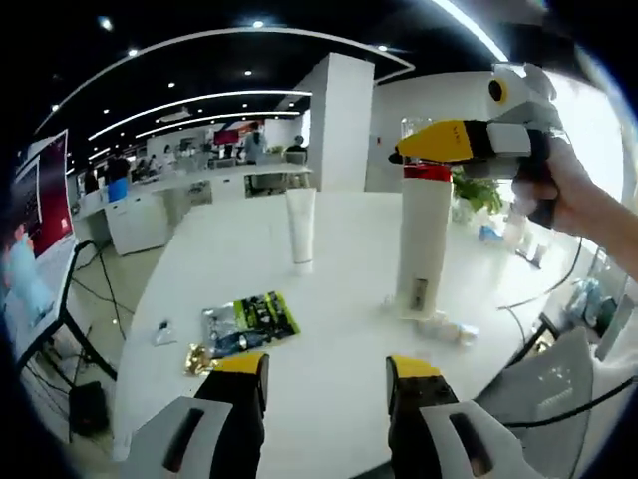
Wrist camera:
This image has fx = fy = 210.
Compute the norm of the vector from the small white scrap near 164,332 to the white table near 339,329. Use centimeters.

In the real scene, the small white scrap near 164,332 and the white table near 339,329 are separated by 31.4 centimeters, point to point.

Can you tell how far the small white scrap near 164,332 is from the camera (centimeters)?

The small white scrap near 164,332 sits 27.6 centimeters from the camera.

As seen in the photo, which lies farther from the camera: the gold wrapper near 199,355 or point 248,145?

Seen from the camera, of the gold wrapper near 199,355 and point 248,145 the further one is point 248,145.

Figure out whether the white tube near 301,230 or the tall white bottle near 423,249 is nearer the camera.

Between the tall white bottle near 423,249 and the white tube near 301,230, the lens is nearest to the tall white bottle.

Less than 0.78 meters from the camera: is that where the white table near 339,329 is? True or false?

True

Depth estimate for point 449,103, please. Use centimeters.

The depth of point 449,103 is 183.5 centimeters.

